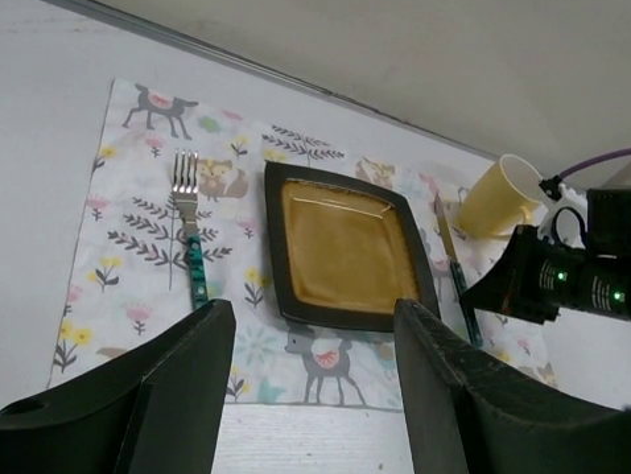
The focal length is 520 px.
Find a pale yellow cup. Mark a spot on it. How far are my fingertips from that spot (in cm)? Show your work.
Where the fingertips would meet: pixel (310, 308), depth ≈ 14.9 cm
Pale yellow cup: pixel (502, 201), depth ≈ 65.1 cm
Ahead = object depth − fingertip depth = 65.1 − 14.9 = 50.2 cm
Right of the fingertips ≈ 22.2 cm
Down from the fingertips ≈ -8.0 cm
Straight-line distance = √(ahead² + right² + down²) = √(50.2² + 22.2² + (-8.0)²) = 55.5 cm
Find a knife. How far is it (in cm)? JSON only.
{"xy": [461, 284], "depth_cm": 63.4}
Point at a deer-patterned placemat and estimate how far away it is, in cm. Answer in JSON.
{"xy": [130, 289], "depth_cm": 43.6}
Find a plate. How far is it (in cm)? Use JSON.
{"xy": [346, 250], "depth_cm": 57.5}
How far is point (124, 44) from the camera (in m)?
0.600
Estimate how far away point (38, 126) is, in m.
0.484
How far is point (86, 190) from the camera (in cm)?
46.9
